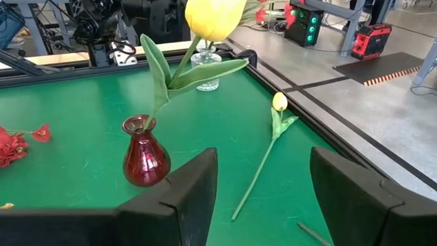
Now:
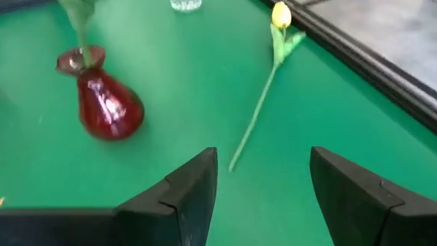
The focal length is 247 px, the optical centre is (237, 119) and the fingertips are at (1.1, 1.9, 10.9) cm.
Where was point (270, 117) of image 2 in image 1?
[267, 179]
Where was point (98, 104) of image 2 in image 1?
[141, 157]
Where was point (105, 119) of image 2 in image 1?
[143, 168]
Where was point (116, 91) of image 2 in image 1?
[155, 148]
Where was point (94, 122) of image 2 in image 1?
[133, 170]
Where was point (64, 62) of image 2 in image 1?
[126, 123]
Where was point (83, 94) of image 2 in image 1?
[133, 147]
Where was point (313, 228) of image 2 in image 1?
out of view
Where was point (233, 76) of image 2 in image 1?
[239, 145]
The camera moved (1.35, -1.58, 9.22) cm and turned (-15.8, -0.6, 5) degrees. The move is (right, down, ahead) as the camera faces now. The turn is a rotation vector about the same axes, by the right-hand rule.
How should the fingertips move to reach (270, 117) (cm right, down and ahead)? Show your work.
In image 1: (267, 179)
Lens distortion: small, but there's too little parallax to triangulate reliably
Depth ≈ 31.1 cm
Right of the camera = (x - centre x) · depth / focal length = (270 - 237) · 31.1 / 247 = 4.2 cm
Down from the camera = (y - centre y) · depth / focal length = (117 - 119) · 31.1 / 247 = -0.3 cm
From the fingertips = (right, down, depth) - fingertips = (4.2, -0.3, 31.1) - (1.1, 1.9, 10.9) = (3.1, -2.2, 20.2) cm
Between the fingers? no
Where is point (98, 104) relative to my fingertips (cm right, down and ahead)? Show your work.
In image 1: (141, 157)
Lens distortion: small
With the camera's turn undone = (141, 157) rotated by (15.8, 0.6, -5) degrees = (145, 97)
Shift in x = 145 - 98 = 47 px
Pixels from centre = 145 - 237 = -92 px
Depth = (focal length · move right - pixels from centre · move ahead) / shift = (247 · 1.35 - (-92) · 9.22) / 47 = (333.45 - (-848.24)) / 47 = 1181.69 / 47 = 25.1 cm
Right of the camera = (x - centre x) · depth / focal length = (98 - 237) · 25.1 / 247 = -14.1 cm
Down from the camera = (y - centre y) · depth / focal length = (104 - 119) · 25.1 / 247 = -1.5 cm
From the fingertips = (right, down, depth) - fingertips = (-14.1, -1.5, 25.1) - (1.1, 1.9, 10.9) = (-15.2, -3.4, 14.2) cm
Between the fingers? no
